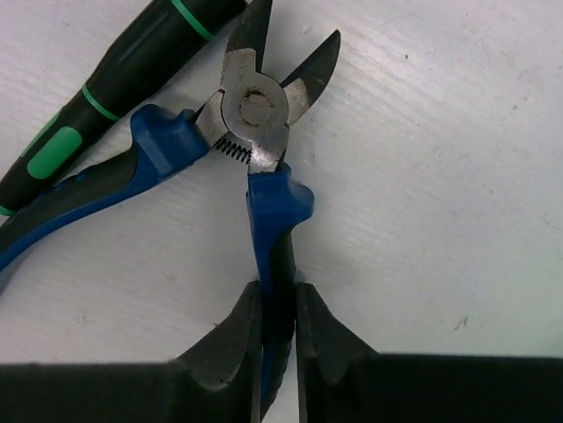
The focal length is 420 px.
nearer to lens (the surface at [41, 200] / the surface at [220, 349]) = the surface at [220, 349]
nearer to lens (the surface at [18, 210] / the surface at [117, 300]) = the surface at [18, 210]
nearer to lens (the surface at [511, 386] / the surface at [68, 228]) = the surface at [511, 386]
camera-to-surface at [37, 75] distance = 0.122 m
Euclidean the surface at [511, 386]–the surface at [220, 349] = 0.064 m
